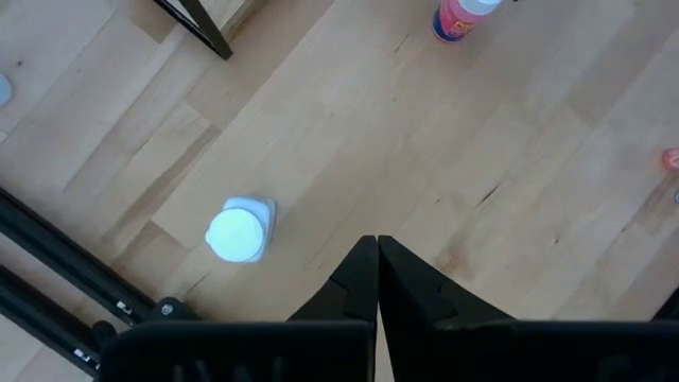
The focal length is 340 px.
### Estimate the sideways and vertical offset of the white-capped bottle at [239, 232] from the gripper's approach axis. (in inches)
To center the white-capped bottle at [239, 232] on the tool axis, the gripper moves 3.3 in left and 2.2 in down.

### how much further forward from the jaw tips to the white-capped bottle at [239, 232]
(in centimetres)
For the fingertips to be even with the white-capped bottle at [239, 232], the arm must advance 12.6 cm.

